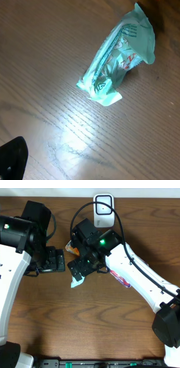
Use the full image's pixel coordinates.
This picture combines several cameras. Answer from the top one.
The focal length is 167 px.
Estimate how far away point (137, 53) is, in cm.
16.0
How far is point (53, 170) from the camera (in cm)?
27.2
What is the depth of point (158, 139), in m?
0.23
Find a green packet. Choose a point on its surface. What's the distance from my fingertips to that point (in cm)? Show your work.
Where the fingertips would meet: at (105, 148), depth ~ 9.5 cm
Green packet: at (115, 59), depth ~ 18.4 cm
Forward = object depth - fingertip depth = 18.4 - 9.5 = 8.9 cm
Right of the fingertips ~ 1.0 cm
Down from the fingertips ~ -6.5 cm
Total distance = sqrt(forward**2 + right**2 + down**2) = sqrt(8.9**2 + 1.0**2 + (-6.5)**2) = 11.1 cm
